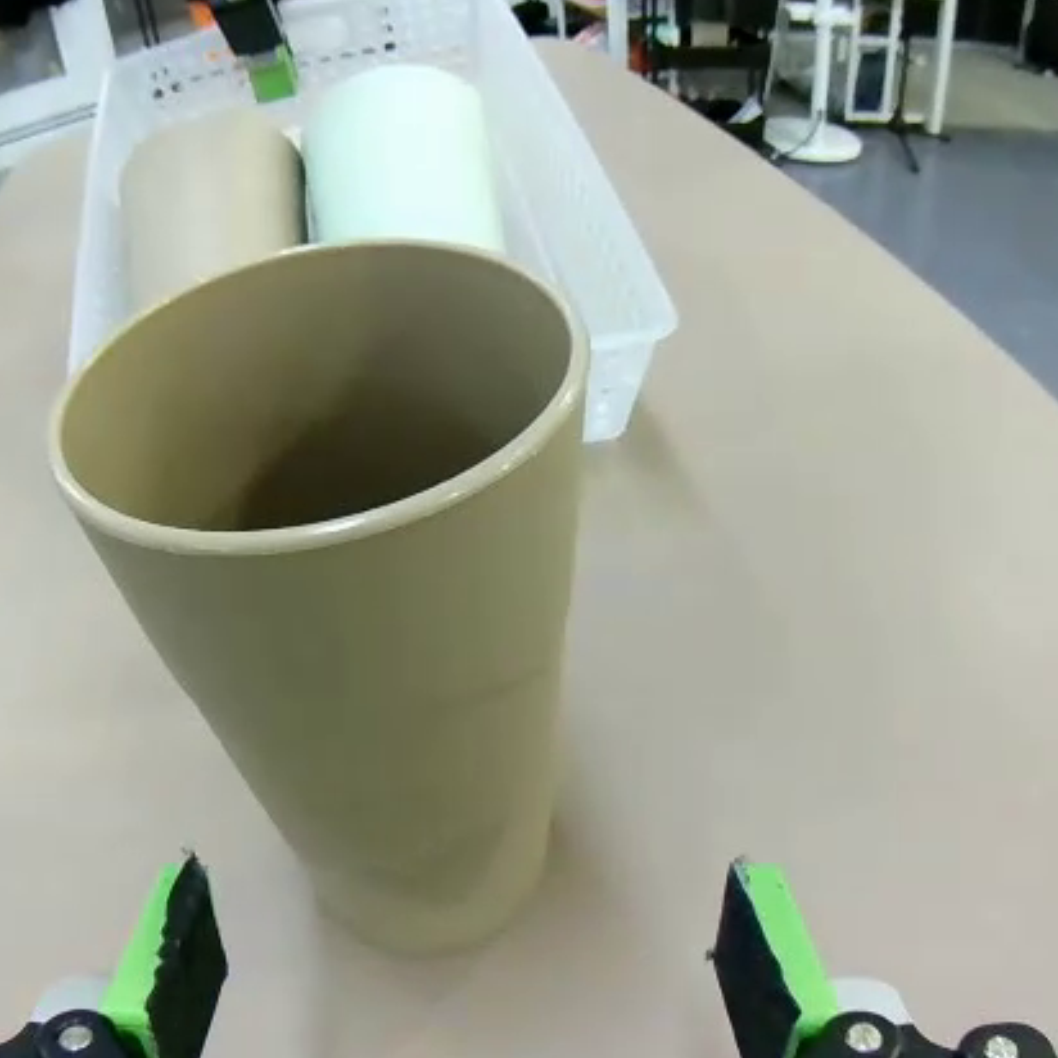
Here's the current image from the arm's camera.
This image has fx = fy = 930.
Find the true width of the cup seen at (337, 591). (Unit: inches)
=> I'd estimate 2.9 inches.
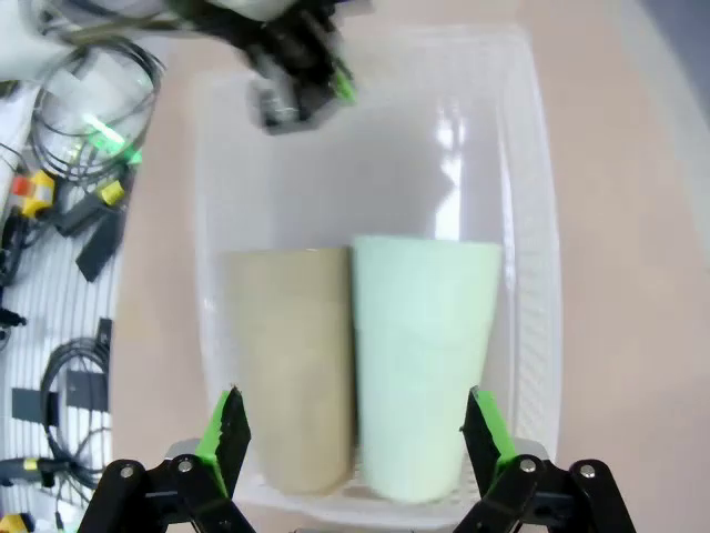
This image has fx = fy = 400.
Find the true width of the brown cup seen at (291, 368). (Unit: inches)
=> I'd estimate 2.8 inches.
